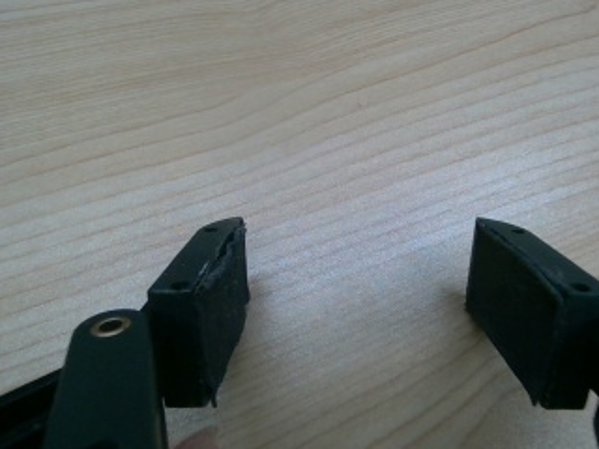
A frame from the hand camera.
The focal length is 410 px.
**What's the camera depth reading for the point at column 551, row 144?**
around 5.2 inches

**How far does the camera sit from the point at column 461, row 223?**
around 4.6 inches

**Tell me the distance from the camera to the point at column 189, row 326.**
around 2.7 inches

